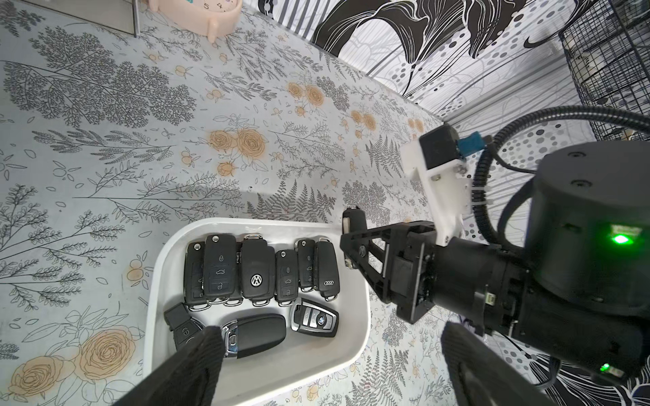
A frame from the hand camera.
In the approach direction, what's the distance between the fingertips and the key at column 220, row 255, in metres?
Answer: 0.141 metres.
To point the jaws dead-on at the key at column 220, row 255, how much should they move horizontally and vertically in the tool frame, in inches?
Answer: Left by 4.8 inches; down by 3.0 inches.
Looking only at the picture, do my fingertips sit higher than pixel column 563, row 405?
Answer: Yes.
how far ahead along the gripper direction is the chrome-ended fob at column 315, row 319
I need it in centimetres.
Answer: 15.6 centimetres.
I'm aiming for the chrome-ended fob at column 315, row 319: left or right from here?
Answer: Left.
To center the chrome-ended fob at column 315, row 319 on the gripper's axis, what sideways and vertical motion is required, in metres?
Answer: Left by 0.019 metres; down by 0.192 metres.
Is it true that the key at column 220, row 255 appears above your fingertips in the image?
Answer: Yes.
